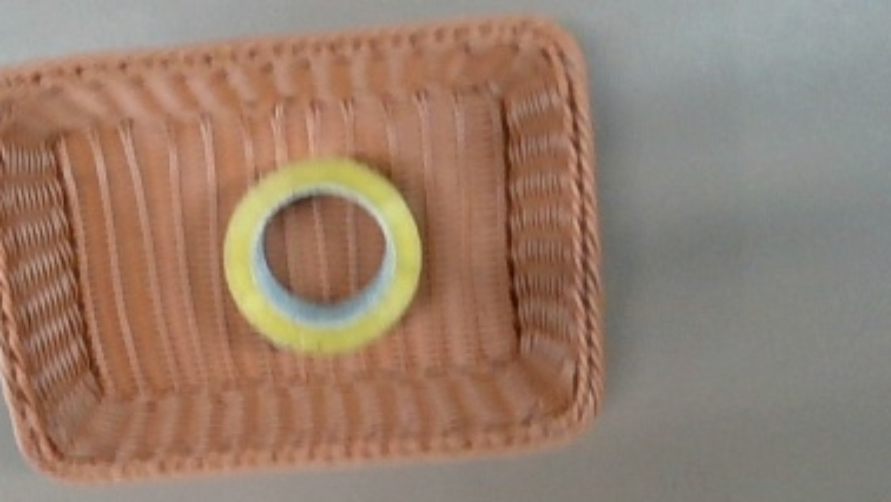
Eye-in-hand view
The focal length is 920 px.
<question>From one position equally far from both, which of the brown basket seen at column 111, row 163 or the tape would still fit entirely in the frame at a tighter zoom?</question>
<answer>the tape</answer>
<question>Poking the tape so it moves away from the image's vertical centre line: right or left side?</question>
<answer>right</answer>
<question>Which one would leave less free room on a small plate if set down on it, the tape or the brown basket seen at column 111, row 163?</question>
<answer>the brown basket</answer>
